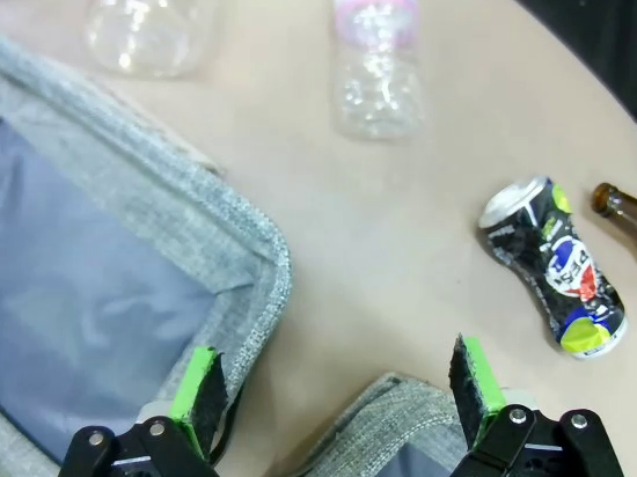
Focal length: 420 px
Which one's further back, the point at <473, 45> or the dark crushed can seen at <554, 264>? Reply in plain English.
The point at <473, 45> is the farther one.
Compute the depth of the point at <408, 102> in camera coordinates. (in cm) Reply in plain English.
Approximately 28.1 cm.
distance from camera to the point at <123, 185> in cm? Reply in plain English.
About 24.0 cm.
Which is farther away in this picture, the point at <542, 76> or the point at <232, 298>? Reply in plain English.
I think the point at <542, 76>.
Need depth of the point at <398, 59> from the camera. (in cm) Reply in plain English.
The point at <398, 59> sits about 26.0 cm away.
